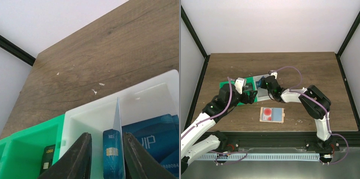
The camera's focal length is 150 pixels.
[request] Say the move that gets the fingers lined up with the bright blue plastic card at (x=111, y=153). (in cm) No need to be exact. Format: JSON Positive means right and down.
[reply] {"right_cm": 0, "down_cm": 6}
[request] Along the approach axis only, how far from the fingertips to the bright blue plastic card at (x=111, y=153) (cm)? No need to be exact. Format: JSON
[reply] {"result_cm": 4}
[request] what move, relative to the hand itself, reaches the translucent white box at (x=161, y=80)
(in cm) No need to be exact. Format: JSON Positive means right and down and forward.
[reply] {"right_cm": 4, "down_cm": -3, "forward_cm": 3}
